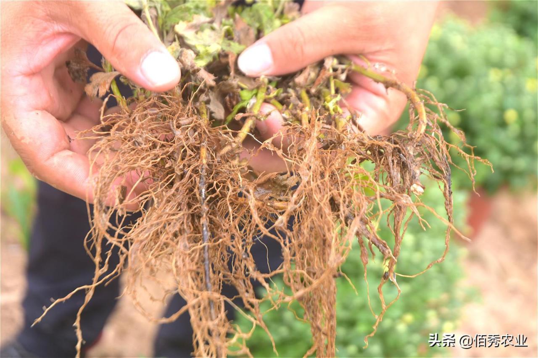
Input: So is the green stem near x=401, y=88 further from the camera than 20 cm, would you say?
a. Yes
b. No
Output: a
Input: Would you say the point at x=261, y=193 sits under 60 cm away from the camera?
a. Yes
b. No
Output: a
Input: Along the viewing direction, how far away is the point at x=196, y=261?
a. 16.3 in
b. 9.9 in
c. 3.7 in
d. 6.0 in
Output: b
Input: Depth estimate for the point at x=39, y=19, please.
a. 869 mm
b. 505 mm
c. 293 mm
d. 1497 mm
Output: c
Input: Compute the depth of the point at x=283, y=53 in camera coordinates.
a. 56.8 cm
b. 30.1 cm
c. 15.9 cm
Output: b
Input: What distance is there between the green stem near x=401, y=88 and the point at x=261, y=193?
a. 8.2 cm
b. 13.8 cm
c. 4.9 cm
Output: a
